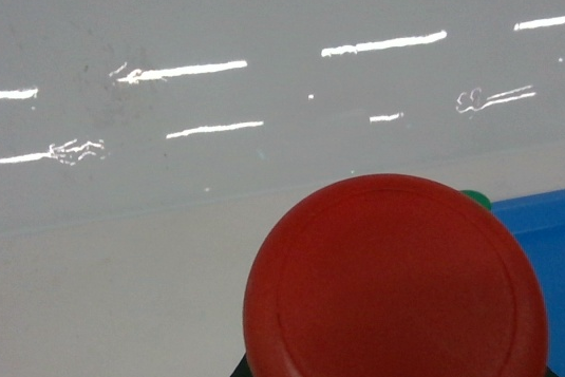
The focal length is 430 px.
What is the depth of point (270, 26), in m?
0.540
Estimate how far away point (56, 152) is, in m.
0.532
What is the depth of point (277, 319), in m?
0.065
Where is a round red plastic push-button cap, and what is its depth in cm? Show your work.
Position in the image: (395, 307)
Opposite edges: (245, 300), (542, 300)
Apparent span = 542 - 245 = 297 px
Real span ~ 4.6 cm
Distance = focal length * real span / apparent span = 430 * 4.6 / 297 = 6.7 cm
